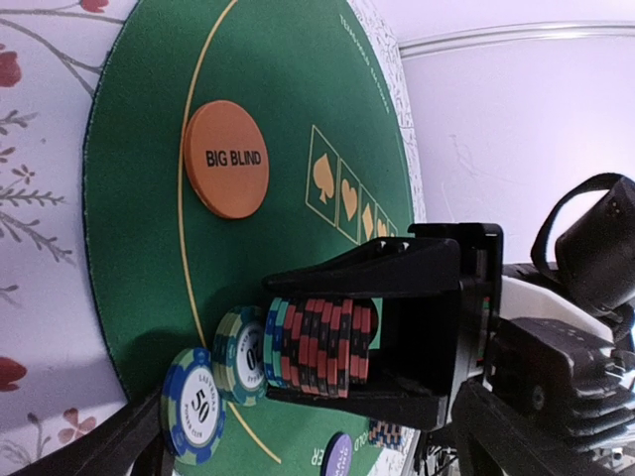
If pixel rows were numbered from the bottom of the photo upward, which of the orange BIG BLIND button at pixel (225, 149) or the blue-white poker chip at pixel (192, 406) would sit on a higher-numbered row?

the orange BIG BLIND button

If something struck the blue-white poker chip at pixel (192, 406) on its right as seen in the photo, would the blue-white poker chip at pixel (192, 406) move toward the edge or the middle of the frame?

the edge

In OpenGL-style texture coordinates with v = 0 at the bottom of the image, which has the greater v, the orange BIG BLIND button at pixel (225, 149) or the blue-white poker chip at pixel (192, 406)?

the orange BIG BLIND button

